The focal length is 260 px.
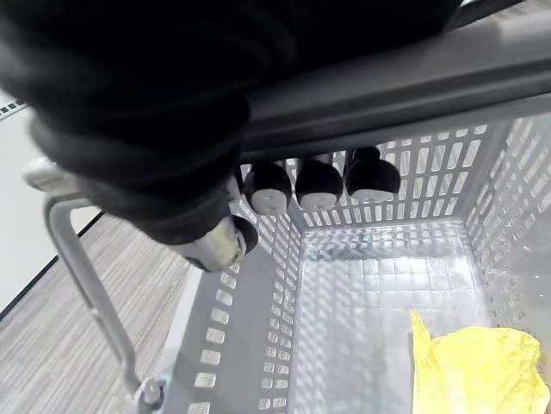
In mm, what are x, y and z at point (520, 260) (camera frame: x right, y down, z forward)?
(206, 35, 211)

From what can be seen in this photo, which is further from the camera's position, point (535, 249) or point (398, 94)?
point (535, 249)

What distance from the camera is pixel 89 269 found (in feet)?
0.351

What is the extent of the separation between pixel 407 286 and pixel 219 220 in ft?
0.972

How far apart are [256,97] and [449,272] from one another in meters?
0.316

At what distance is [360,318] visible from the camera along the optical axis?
302 mm

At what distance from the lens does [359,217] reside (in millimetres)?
359

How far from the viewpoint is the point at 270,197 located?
9.8 cm

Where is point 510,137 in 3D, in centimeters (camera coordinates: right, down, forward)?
(21.1, -6.9, 22.6)

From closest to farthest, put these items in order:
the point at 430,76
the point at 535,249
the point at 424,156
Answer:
the point at 430,76 → the point at 535,249 → the point at 424,156

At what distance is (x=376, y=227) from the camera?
14.17 inches

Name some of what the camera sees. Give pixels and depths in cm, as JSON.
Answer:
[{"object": "handle", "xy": [405, 85], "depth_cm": 6.3}]

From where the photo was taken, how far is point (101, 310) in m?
0.113

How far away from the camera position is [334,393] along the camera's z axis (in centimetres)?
26.9

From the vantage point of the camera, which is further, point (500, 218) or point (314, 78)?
point (500, 218)

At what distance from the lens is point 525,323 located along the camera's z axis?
0.645ft

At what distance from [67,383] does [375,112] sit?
1435mm

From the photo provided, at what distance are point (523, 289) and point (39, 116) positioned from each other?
30.1 centimetres
